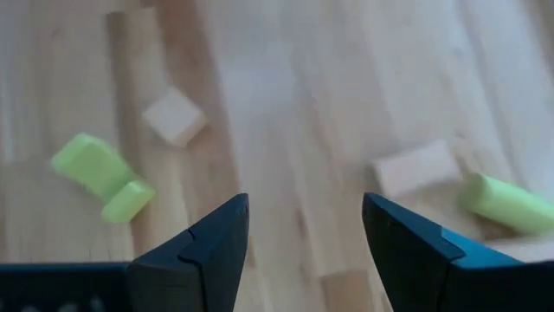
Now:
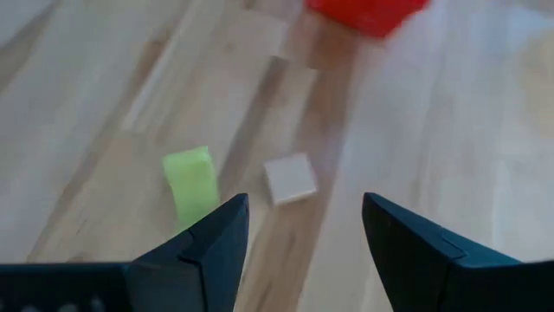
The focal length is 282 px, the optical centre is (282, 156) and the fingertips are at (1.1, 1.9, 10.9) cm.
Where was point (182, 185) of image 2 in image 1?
[85, 172]
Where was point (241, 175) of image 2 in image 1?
[139, 137]
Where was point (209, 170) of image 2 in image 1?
[102, 147]
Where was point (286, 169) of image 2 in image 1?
[164, 108]
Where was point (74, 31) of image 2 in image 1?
out of view
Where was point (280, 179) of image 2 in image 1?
[163, 120]
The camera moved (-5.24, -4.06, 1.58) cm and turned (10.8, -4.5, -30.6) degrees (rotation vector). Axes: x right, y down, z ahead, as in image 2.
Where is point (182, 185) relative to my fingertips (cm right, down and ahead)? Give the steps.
In image 1: (85, 172)
Lens distortion: small
Corrected for the turn = (85, 172) rotated by (-10.8, 4.5, 30.6) degrees = (121, 129)
Parallax in x = 121 - 182 = -61 px
Pixels from centre = 121 - 282 = -161 px
Depth = (focal length * move right - pixels from centre * move ahead) / parallax = (282 * (-5.24) - (-161) * 1.58) / (-61) = (-1477.68 - (-254.38)) / (-61) = -1223.3 / (-61) = 20.1 cm
Right of the camera = (x - centre x) * depth / focal length = (182 - 282) * 20.1 / 282 = -7.1 cm
Down from the camera = (y - centre y) * depth / focal length = (185 - 156) * 20.1 / 282 = 2.1 cm
Offset = (right, down, depth) - fingertips = (-7.1, 2.1, 20.1) - (1.1, 1.9, 10.9) = (-8.2, 0.2, 9.2) cm
Between the fingers? no
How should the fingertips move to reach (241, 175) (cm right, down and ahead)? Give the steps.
In image 1: (139, 137)
Lens distortion: small
Corrected for the turn = (139, 137) rotated by (-10.8, 4.5, 30.6) degrees = (181, 126)
Parallax in x = 181 - 241 = -60 px
Pixels from centre = 181 - 282 = -101 px
Depth = (focal length * move right - pixels from centre * move ahead) / parallax = (282 * (-5.24) - (-101) * 1.58) / (-60) = (-1477.68 - (-159.58)) / (-60) = -1318.1 / (-60) = 22.0 cm
Right of the camera = (x - centre x) * depth / focal length = (241 - 282) * 22.0 / 282 = -3.2 cm
Down from the camera = (y - centre y) * depth / focal length = (175 - 156) * 22.0 / 282 = 1.5 cm
Offset = (right, down, depth) - fingertips = (-3.2, 1.5, 22.0) - (1.1, 1.9, 10.9) = (-4.3, -0.4, 11.1) cm
Between the fingers? no
